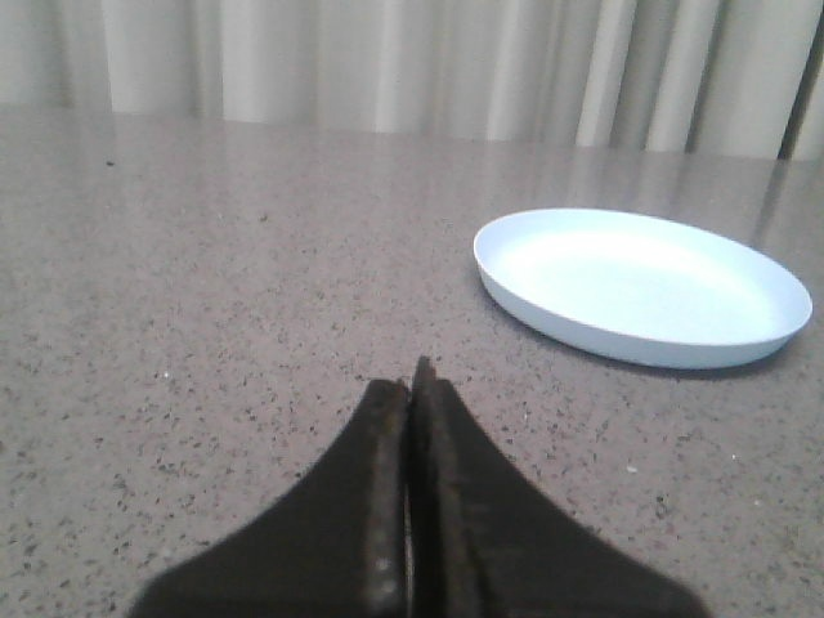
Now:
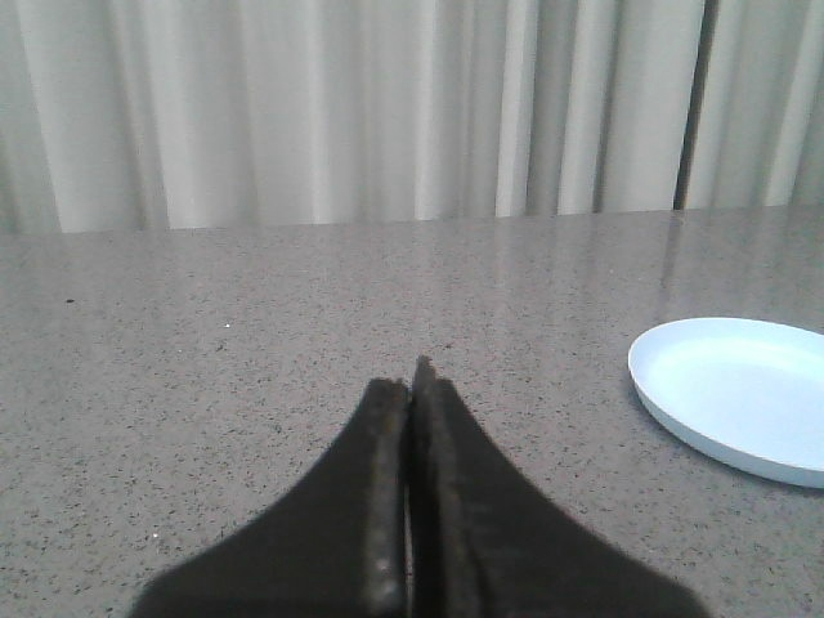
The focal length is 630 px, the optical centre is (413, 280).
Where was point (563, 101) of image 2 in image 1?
[669, 21]
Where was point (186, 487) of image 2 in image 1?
[206, 337]
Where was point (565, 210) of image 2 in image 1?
[655, 146]
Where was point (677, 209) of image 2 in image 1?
[783, 159]
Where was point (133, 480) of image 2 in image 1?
[147, 324]
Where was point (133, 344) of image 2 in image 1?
[169, 207]
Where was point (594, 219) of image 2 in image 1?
[686, 159]
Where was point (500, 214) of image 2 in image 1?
[580, 142]
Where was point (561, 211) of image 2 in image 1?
[651, 147]
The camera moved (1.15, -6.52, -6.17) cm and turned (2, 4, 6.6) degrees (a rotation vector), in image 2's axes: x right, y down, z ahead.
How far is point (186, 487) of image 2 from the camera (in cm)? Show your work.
Same point in image 1: (206, 337)
Lens distortion: small
Corrected for the turn = (206, 337) rotated by (-2, -4, -6.6) degrees = (165, 388)
Disparity in y = 388 - 487 = -99 px
Pixels from centre = 388 - 280 = 108 px
Depth = (focal length * move down - pixels from centre * move ahead) / disparity = (630 * (-6.52) - 108 * (-6.17)) / (-99) = (-4107.6 - (-666.36)) / (-99) = -3441.24 / (-99) = 34.8 cm
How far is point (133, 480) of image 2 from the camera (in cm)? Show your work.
Same point in image 1: (147, 324)
Lens distortion: small
Corrected for the turn = (147, 324) rotated by (-2, -4, -6.6) degrees = (101, 382)
Disparity in y = 382 - 480 = -98 px
Pixels from centre = 382 - 280 = 102 px
Depth = (focal length * move down - pixels from centre * move ahead) / disparity = (630 * (-6.52) - 102 * (-6.17)) / (-98) = (-4107.6 - (-629.34)) / (-98) = -3478.26 / (-98) = 35.5 cm
